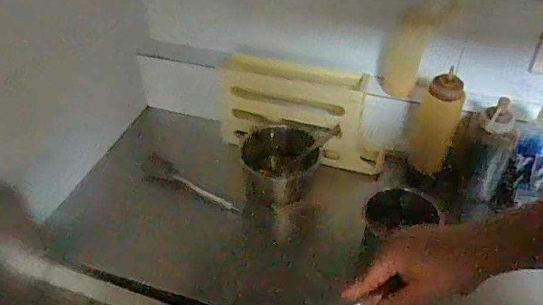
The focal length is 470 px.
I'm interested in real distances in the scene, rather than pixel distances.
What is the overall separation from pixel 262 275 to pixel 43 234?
0.430 metres

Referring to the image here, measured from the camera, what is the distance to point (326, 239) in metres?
0.964

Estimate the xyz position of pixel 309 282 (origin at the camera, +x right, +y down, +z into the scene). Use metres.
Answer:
(0.080, 0.271, 0.977)

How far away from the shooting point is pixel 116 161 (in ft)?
3.173

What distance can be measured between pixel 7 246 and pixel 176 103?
0.461 metres

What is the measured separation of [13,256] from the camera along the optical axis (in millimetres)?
824

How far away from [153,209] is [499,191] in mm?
679

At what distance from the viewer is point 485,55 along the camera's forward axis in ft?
2.732

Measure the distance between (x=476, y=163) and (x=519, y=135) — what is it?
0.277ft

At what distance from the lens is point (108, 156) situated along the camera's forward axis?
962mm

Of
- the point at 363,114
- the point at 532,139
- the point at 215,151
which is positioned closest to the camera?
the point at 532,139

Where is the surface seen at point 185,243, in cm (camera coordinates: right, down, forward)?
(-18.1, 19.2, 98.0)

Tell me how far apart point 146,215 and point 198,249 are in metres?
0.131

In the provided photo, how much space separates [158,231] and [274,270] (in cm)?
25.9

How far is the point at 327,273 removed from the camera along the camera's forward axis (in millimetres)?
972

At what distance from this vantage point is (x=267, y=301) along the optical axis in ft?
3.201

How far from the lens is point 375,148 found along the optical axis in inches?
38.09

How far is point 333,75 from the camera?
3.070 feet

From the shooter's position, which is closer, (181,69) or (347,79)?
(347,79)

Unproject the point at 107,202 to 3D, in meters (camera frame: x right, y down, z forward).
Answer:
(-0.339, 0.103, 0.967)

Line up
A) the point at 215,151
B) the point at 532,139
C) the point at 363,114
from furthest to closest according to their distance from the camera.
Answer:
the point at 215,151 > the point at 363,114 > the point at 532,139

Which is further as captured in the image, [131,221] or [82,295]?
[131,221]
